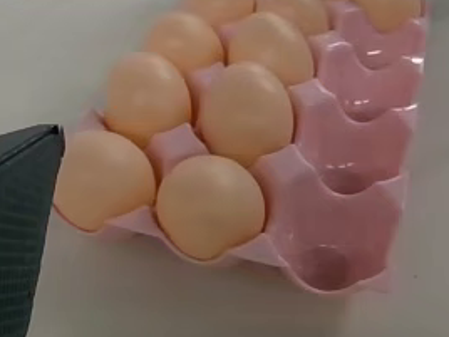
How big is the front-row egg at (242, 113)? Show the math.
Physical span ~ 3.8 cm
Opposite edges: (201, 135), (285, 91)
Span in the image = sqrt((285 - 201)**2 + (135 - 91)**2) = 95 px
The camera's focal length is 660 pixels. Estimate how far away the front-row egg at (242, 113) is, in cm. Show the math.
Distance = focal length * physical span / span in the image = 660 * 3.8 / 95 = 26.4 cm
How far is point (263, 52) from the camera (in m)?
0.30
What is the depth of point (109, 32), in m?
0.40
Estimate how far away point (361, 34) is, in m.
0.33
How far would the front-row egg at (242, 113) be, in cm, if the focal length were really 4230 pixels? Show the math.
Distance = focal length * physical span / span in the image = 4230 * 3.8 / 95 = 169.2 cm
